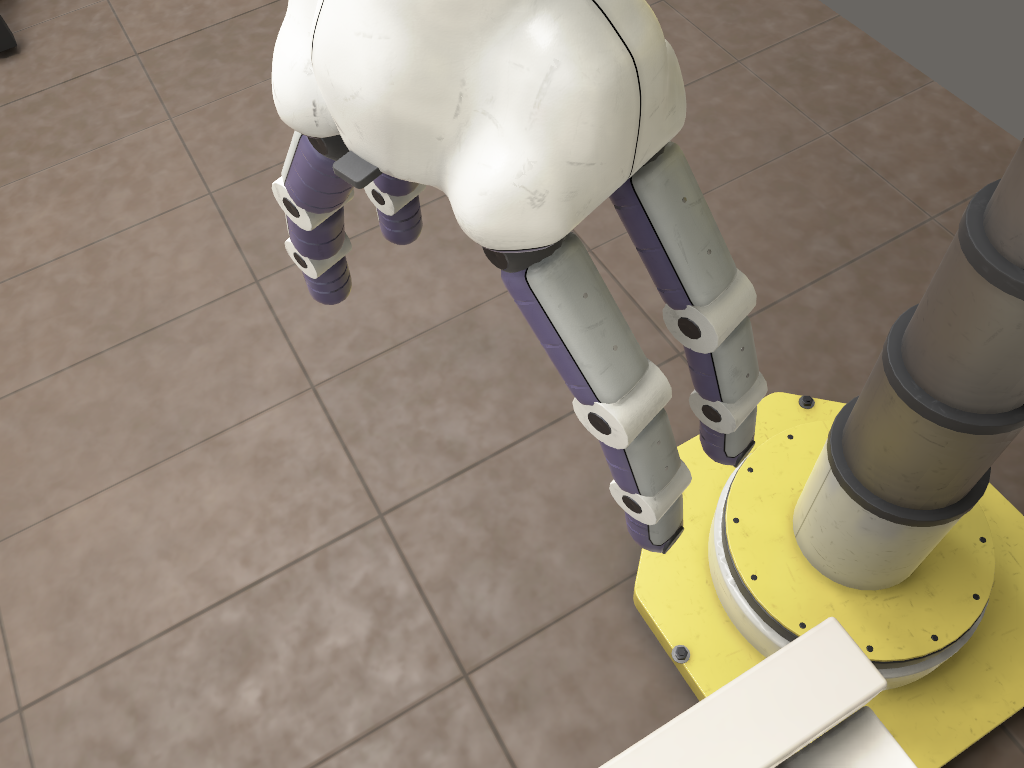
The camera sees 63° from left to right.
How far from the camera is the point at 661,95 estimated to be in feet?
0.87

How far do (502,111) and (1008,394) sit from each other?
26.19 inches

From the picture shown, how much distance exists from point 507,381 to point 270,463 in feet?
1.44

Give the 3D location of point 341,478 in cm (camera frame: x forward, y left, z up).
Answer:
(143.6, 29.0, -16.1)

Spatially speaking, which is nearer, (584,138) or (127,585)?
(584,138)

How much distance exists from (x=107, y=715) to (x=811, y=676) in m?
1.24

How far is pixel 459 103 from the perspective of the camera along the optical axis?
0.26 meters

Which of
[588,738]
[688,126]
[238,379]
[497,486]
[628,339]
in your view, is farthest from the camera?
[688,126]

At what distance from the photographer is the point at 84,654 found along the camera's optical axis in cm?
130.2

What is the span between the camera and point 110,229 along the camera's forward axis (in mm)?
1811

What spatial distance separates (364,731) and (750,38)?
5.642 ft

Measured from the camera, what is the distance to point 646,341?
1543 mm

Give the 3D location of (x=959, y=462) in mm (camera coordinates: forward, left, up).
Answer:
(829, -440, -77)

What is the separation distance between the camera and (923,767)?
1.09m

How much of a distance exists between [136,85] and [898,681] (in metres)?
2.07

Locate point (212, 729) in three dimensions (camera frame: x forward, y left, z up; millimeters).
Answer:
(1226, 435, -502)

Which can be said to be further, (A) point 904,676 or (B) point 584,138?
(A) point 904,676

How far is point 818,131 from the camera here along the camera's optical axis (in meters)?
1.81

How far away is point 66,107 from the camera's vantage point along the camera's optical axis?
2056 mm

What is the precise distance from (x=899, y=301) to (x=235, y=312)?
49.54 inches

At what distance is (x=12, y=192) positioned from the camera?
1.90 metres

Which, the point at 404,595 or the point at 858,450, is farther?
the point at 404,595

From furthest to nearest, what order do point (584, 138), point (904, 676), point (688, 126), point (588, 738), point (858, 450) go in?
1. point (688, 126)
2. point (588, 738)
3. point (904, 676)
4. point (858, 450)
5. point (584, 138)
